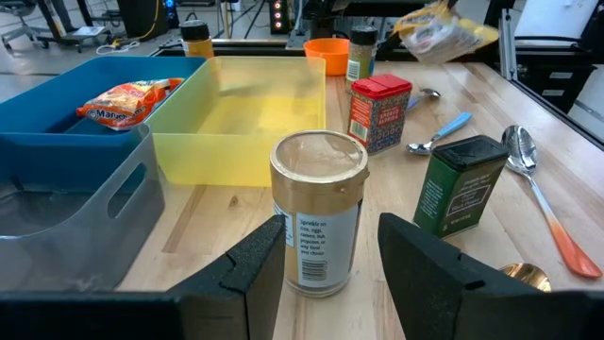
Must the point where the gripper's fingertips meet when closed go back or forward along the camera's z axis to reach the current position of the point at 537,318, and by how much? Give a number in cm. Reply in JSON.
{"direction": "back", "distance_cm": 6.8}

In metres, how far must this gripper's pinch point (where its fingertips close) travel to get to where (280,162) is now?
0.074

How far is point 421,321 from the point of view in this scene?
7.5 cm

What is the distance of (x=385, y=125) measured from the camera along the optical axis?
0.369 metres

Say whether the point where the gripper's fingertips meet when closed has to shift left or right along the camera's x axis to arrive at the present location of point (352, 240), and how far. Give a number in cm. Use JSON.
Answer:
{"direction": "right", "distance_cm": 2.2}

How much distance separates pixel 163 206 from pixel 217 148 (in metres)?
0.080

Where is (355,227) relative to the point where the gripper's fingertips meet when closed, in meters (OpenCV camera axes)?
(0.022, 0.015, 0.085)

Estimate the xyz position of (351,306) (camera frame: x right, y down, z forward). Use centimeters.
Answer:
(3.5, 9.9, 22.6)

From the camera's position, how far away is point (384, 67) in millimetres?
654

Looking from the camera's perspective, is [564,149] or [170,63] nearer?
[564,149]

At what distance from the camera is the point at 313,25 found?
2.185 ft

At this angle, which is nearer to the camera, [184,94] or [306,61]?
[184,94]

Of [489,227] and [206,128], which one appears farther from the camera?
[206,128]

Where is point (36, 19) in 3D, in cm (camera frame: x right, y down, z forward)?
(-328.5, -188.3, 370.8)

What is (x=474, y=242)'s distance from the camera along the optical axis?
27.2cm

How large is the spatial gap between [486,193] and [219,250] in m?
0.236

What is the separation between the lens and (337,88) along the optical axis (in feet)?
1.833

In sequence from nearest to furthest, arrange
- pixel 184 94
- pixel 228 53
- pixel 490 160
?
1. pixel 490 160
2. pixel 184 94
3. pixel 228 53

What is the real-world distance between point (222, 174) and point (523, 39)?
829 millimetres

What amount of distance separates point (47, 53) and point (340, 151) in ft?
15.533

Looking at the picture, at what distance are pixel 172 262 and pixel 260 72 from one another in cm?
34.4

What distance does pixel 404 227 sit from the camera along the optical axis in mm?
91

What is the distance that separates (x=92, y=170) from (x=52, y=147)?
0.038 metres

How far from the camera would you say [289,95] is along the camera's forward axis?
1.714 ft

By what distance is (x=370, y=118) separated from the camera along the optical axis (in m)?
0.351

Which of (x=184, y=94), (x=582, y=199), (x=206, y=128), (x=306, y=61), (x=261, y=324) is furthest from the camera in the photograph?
(x=306, y=61)

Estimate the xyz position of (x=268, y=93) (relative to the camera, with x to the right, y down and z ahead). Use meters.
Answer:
(-0.062, -0.137, 0.521)
